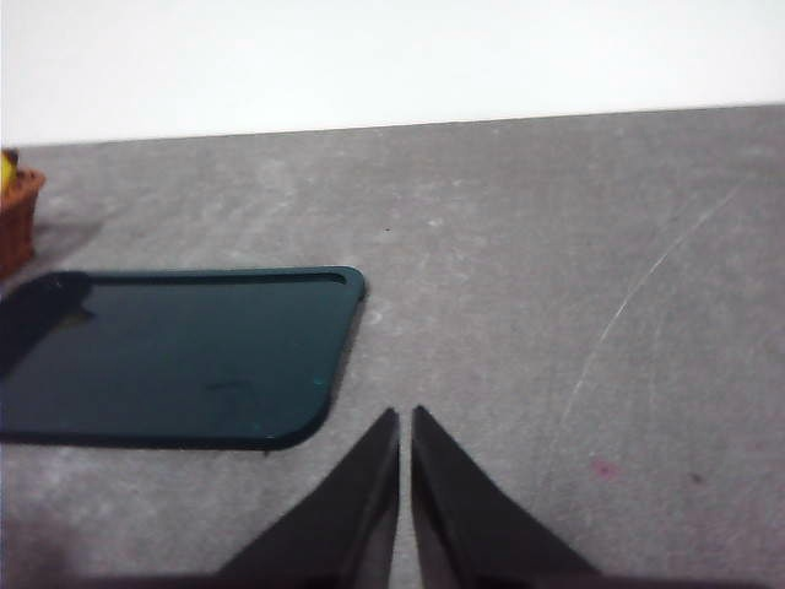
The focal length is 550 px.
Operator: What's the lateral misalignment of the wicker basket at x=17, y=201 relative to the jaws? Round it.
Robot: left 0.30m
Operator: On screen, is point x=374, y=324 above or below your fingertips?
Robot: above
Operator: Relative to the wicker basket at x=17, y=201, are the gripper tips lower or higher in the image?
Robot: lower
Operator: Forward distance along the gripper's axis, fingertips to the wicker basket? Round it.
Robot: 0.33m
